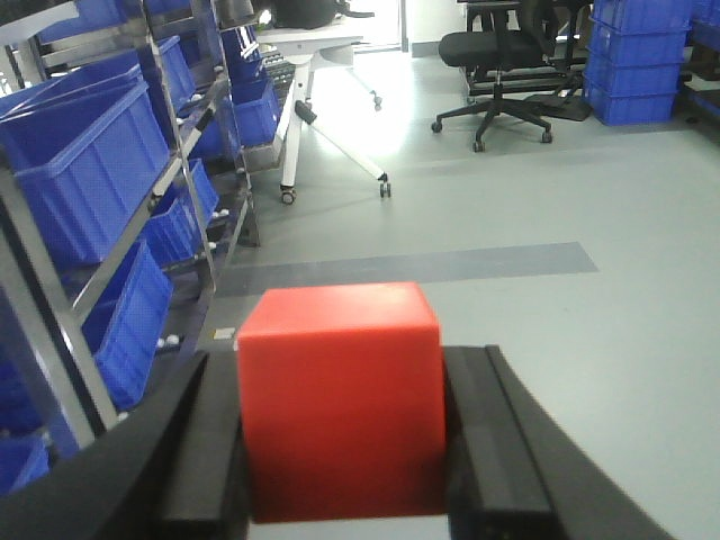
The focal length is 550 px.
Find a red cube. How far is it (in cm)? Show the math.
Pixel: (341, 370)
Opposite edges: (241, 406), (442, 397)
Size in pixels = √((442 − 241)² + (406 − 397)²) = 201 px
True size ≈ 3.2 cm
Depth = focal length × true size / size in pixels = 550 × 3.2 / 201 = 8.8 cm
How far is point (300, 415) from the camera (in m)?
0.088
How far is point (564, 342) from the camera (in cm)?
157.8
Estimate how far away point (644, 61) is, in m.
2.759
